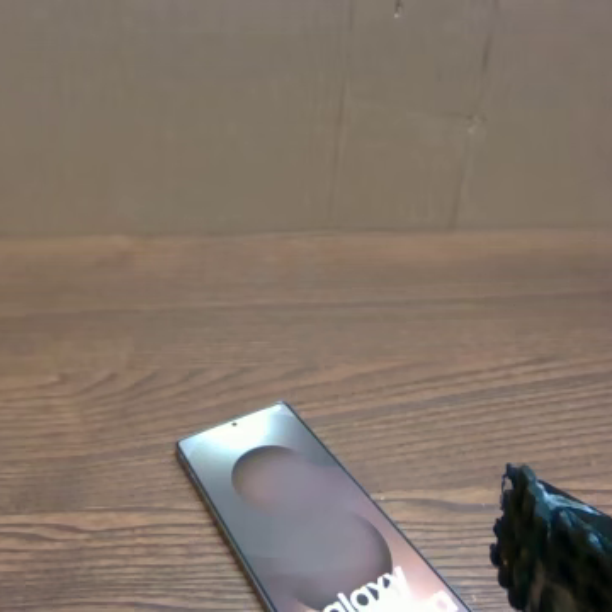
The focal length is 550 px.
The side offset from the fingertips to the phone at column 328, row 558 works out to 0.04 m right.
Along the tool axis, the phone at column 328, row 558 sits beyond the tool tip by 0.11 m.
